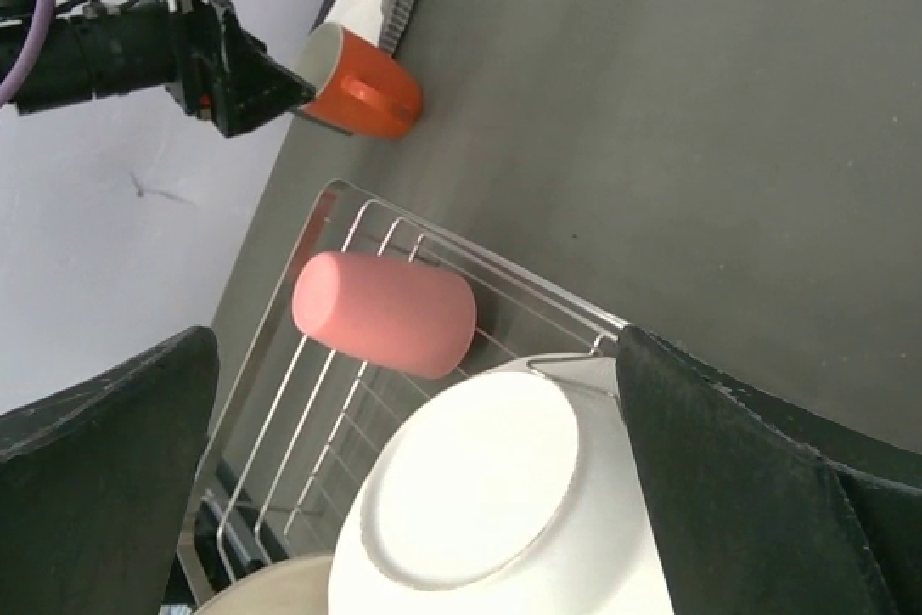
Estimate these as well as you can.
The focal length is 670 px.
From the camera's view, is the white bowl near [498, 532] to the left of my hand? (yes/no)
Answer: No
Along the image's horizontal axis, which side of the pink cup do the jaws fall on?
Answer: Right
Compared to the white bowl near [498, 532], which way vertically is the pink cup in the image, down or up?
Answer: Up
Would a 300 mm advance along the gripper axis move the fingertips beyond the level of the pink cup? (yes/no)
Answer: Yes
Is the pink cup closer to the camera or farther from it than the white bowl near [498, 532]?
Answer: Farther
